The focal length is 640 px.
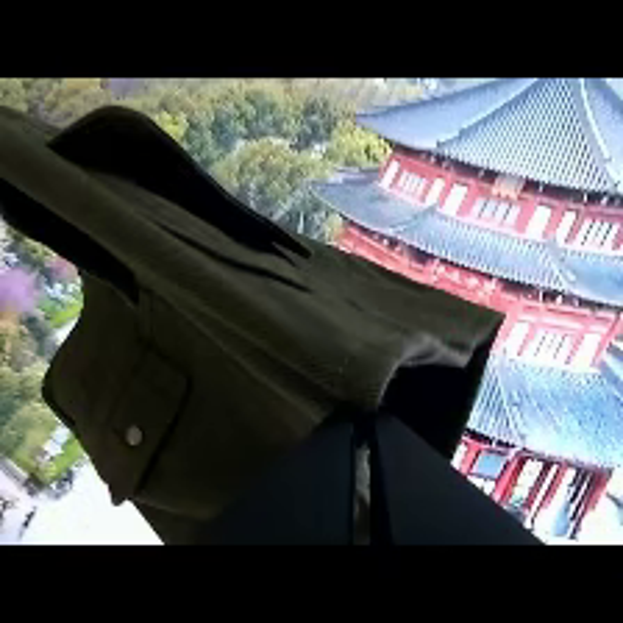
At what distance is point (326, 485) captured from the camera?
117 mm

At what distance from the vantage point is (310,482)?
117 millimetres

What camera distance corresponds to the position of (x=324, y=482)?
118mm

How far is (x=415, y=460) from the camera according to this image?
0.127 metres

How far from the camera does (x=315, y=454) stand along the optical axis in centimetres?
13.0

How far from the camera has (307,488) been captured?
0.378 feet

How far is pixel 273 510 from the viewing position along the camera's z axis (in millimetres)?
107

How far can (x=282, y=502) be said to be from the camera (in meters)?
0.110
